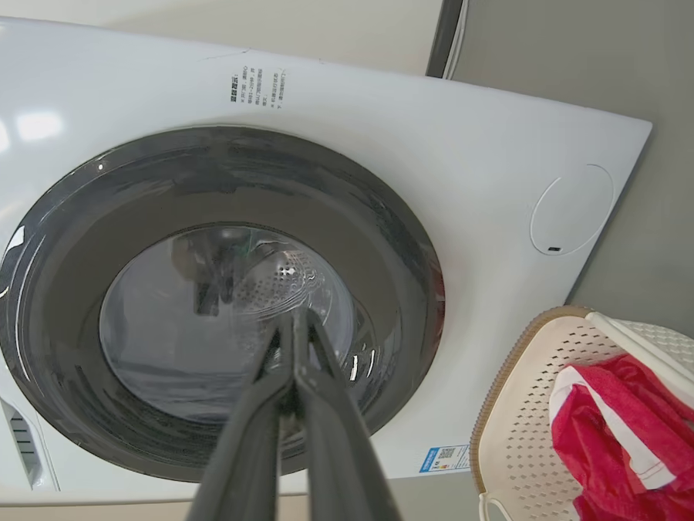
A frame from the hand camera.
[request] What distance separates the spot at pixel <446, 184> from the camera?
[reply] 43.7 centimeters
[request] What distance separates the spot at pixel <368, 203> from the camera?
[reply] 37.6 centimeters
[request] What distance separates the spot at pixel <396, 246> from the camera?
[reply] 41.7 centimeters
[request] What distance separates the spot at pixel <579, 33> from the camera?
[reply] 56.5 centimeters
